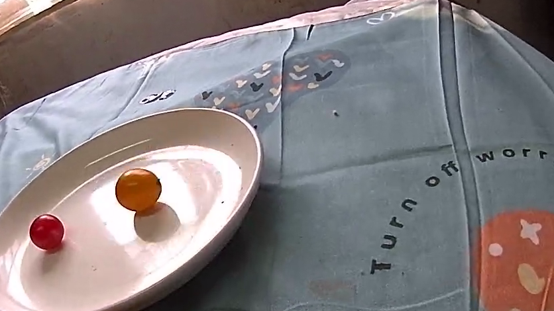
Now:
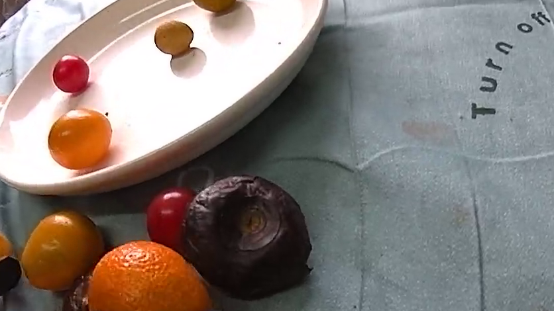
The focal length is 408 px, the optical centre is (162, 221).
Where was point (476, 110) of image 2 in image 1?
[375, 265]
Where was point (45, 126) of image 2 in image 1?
[23, 258]
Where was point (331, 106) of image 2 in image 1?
[257, 265]
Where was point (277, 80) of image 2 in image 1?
[213, 249]
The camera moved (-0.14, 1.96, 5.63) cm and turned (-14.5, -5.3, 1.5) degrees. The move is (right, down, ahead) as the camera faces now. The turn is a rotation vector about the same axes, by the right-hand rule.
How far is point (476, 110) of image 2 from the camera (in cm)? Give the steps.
Match in image 1: (375, 265)
Lens distortion: too large to triangulate
Depth ≈ 13.3 cm
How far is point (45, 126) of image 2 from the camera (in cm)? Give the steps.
Match in image 1: (23, 258)
Lens distortion: too large to triangulate
Depth ≈ 30.7 cm
